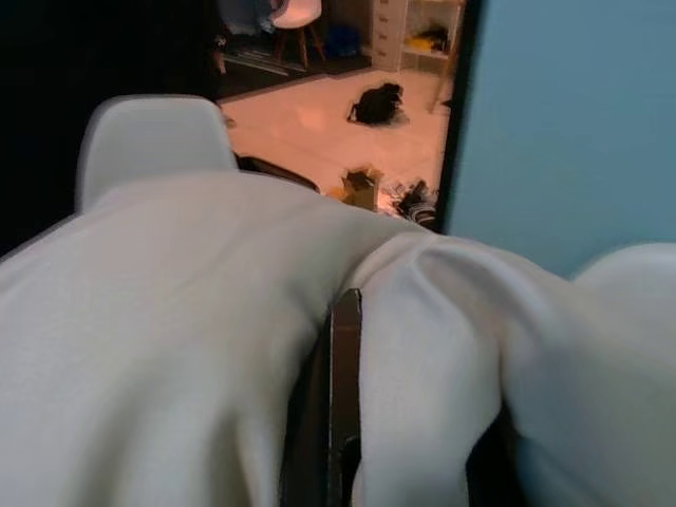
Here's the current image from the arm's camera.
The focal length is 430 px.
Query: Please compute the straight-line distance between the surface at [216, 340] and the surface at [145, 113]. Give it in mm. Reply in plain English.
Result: Between the surface at [216, 340] and the surface at [145, 113], the distance is 830mm.
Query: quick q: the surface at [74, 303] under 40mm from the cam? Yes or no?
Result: No.
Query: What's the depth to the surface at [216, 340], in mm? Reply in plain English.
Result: Seen from the camera, the surface at [216, 340] lies at a depth of 69mm.
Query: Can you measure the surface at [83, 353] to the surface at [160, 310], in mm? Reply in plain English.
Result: A string stretched from the surface at [83, 353] to the surface at [160, 310] would measure 12mm.
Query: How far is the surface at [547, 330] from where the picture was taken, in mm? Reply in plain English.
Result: The distance from the camera to the surface at [547, 330] is 65mm.
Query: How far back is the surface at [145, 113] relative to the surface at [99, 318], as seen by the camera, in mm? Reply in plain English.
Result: From the viewpoint, the surface at [145, 113] is farther than the surface at [99, 318] by approximately 714mm.
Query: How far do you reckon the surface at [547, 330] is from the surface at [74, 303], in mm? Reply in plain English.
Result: Measured point to point, the surface at [547, 330] and the surface at [74, 303] are 76mm apart.
